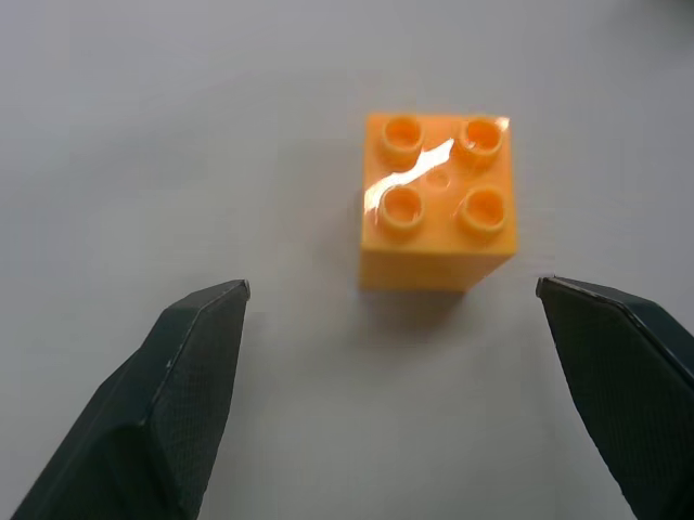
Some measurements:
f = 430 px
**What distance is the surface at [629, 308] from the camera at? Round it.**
Around 0.07 metres

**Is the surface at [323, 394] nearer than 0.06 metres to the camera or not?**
No

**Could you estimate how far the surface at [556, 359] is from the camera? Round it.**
Around 0.10 metres

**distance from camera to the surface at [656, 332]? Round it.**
Around 0.07 metres

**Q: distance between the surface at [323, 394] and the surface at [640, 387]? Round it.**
Around 0.07 metres

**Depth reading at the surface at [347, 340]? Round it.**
Around 0.11 metres

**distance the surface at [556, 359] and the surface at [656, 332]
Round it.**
Around 0.03 metres

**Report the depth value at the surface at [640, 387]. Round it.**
Around 0.07 metres

